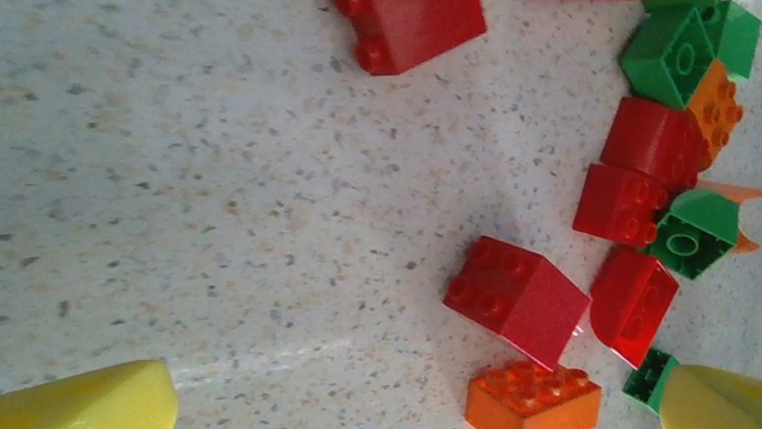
If you swept your gaze across the photo from one side edge to the other, which edge, right or left, should you start from to reach the orange brick seen at 528,407 as early as possible?
Answer: right
If the arm swaps the places of the red lego seen at 411,4 and the small green brick seen at 667,59, which way does the small green brick seen at 667,59 travel in the image, left or right?
Answer: left
Would 'it's to the right of the small green brick seen at 667,59' be a correct hint for locating the orange brick seen at 528,407 in this photo?
Answer: no
If a second camera were placed far out along the first camera's view direction, facing back at it, which object would it see as more distant, the small green brick seen at 667,59 or the red lego seen at 411,4?
Answer: the red lego
For a time-of-flight sensor at the lens, would the red lego seen at 411,4 or the small green brick seen at 667,59 return its echo later? Answer the red lego seen at 411,4 or the small green brick seen at 667,59.
Answer: the small green brick
After a quarter turn clockwise of the image, which of the orange brick seen at 528,407 or the small green brick seen at 667,59 lies closer to the right edge?
Answer: the small green brick
